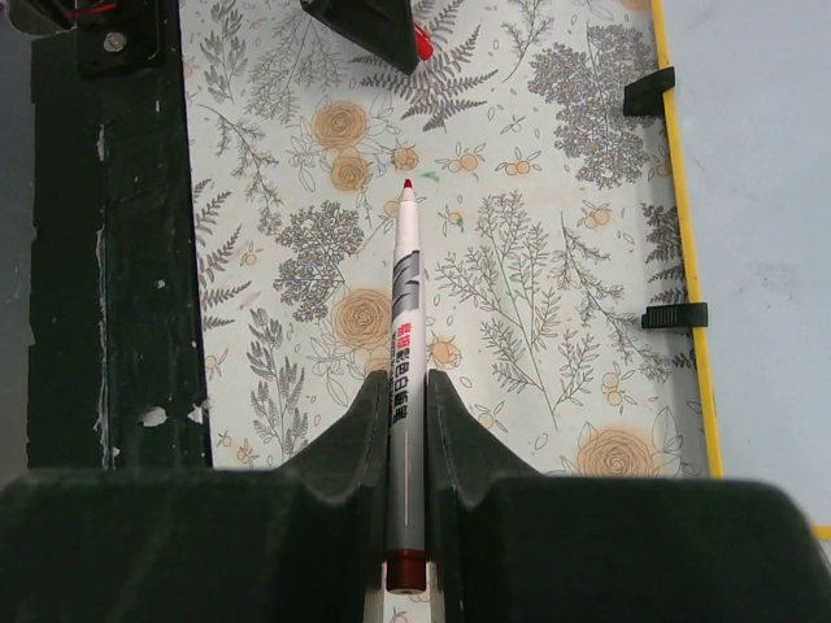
farther from camera (the black clip seen at (644,94) vs the marker seen at (408,357)): the black clip
the black clip seen at (644,94) width (real): 2.4 cm
the cap seen at (405,563) camera depth: 10.5 cm
